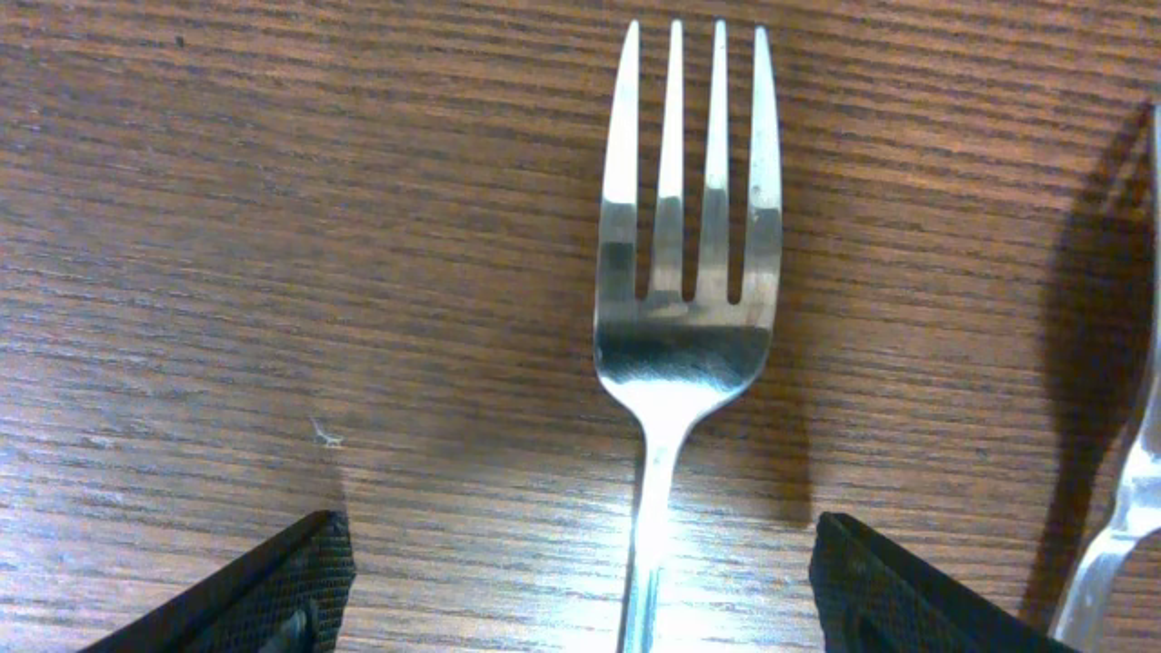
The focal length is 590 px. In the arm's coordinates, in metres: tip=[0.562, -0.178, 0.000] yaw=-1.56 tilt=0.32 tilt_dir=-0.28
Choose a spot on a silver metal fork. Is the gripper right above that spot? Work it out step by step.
Silver metal fork: at (1074, 624)
Where the gripper would land: (571, 524)
Error right in the picture ~ 0.093 m
Error up in the picture ~ -0.022 m
Picture right, in the arm's axes = (cos(yaw), sin(yaw)) = (cos(-1.56), sin(-1.56)) = (0.011, -1.000)
Picture up, in the arm's axes = (-sin(yaw), cos(yaw)) = (1.000, 0.011)
Move = error right * picture right + error up * picture up = 0.093 * (0.011, -1.000) + (-0.022) * (1.000, 0.011) = (-0.021, -0.093) m
Goal = tip + move = (0.562, -0.178) + (-0.021, -0.093) = (0.541, -0.271) m
Length of the move = sqrt((-0.021)**2 + (-0.093)**2) = 0.095 m
Lined up (within 0.02 m)? 0.095 >= 0.02, so no
